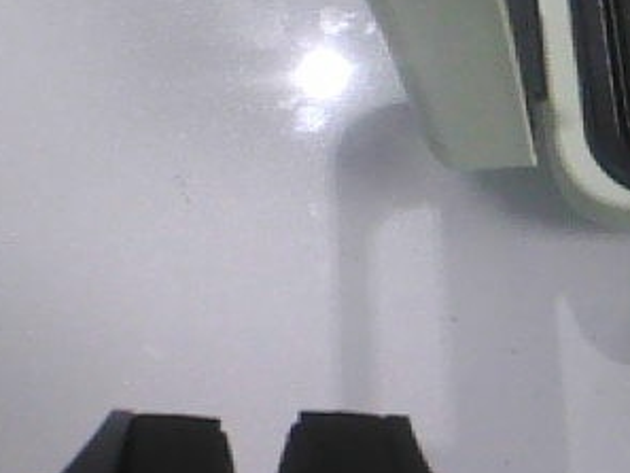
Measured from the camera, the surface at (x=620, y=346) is 389mm away.
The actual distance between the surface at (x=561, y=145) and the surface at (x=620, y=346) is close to 83mm.
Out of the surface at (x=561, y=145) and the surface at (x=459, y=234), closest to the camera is the surface at (x=561, y=145).
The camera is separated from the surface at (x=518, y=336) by 396mm.
